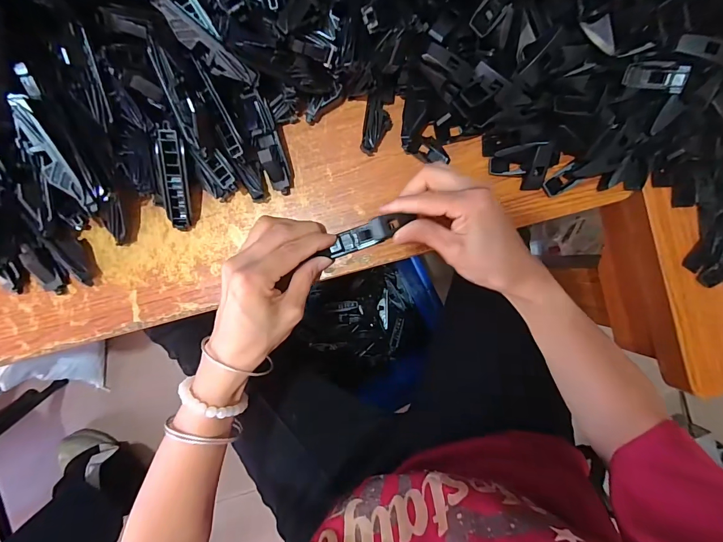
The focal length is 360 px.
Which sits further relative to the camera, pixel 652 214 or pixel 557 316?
pixel 652 214

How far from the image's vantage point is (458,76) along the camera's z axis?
27.8cm

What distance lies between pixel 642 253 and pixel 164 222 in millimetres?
446

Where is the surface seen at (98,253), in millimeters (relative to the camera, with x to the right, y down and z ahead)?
(-220, -15, 303)

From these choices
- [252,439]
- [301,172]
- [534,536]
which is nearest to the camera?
[534,536]

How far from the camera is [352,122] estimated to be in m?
0.315

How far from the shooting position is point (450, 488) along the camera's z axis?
0.290 meters

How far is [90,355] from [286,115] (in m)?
0.819

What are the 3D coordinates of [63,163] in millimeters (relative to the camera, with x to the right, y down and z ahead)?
(-209, -75, 254)

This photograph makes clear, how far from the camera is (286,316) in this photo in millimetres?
272

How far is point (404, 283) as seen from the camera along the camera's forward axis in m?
0.767

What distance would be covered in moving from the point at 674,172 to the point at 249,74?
0.377 m

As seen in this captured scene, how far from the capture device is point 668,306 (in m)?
0.341

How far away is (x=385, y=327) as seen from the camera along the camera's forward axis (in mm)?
740

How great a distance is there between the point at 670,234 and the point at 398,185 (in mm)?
261

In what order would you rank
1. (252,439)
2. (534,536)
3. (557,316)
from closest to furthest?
(534,536) < (557,316) < (252,439)

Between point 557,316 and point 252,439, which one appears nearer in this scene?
point 557,316

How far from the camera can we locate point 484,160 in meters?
0.323

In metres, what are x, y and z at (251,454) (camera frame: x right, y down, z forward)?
(-0.140, 0.233, 0.462)

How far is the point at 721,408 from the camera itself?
102.7cm

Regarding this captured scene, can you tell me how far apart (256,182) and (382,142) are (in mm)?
115

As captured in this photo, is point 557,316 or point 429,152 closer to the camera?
point 557,316

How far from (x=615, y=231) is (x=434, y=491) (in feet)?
1.064
